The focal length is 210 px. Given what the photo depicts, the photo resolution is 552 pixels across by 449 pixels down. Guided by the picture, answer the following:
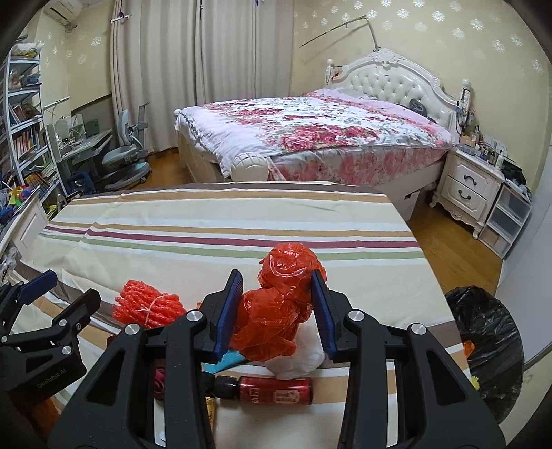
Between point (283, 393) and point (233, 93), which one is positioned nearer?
point (283, 393)

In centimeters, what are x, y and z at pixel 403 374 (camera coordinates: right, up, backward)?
(4.6, -5.4, -5.2)

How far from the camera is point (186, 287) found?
21.0cm

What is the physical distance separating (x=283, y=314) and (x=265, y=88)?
321.5 centimetres

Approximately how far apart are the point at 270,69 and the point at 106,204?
304.9cm

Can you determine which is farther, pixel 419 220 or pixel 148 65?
pixel 148 65

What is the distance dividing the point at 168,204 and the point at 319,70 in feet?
10.373

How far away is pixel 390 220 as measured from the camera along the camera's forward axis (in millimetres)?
295

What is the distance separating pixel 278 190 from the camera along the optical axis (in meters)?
0.368

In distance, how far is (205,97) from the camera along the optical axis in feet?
7.469

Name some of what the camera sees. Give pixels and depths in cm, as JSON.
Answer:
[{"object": "red plastic bag", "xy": [281, 311], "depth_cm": 10.0}, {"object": "striped table", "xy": [207, 228], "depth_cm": 29.0}]

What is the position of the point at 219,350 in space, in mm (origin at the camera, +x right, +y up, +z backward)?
(-20, -45, -63)

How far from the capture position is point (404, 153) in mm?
871

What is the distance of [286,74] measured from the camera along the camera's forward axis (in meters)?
2.642

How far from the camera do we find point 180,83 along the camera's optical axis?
2031mm

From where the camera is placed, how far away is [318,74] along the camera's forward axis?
2531 mm

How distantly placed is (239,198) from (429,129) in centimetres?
147.1

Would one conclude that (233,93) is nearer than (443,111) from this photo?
No
